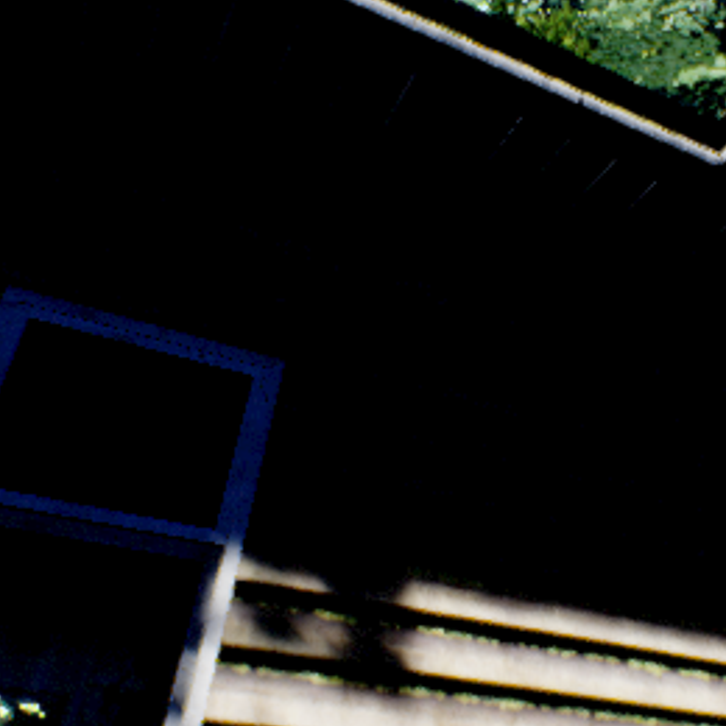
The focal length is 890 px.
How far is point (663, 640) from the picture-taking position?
390 centimetres

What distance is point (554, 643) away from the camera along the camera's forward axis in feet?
12.3

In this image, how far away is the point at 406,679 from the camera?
3.51 m

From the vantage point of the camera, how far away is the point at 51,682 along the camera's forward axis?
41.0 feet

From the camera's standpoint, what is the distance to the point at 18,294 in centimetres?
367

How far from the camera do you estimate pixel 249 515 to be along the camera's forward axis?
360 centimetres

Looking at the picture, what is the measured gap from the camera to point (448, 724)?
137 inches

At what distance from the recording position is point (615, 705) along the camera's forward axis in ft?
12.2

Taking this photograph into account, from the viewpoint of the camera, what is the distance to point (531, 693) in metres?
3.63

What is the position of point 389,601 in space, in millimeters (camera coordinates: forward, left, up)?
(3614, -148, -925)
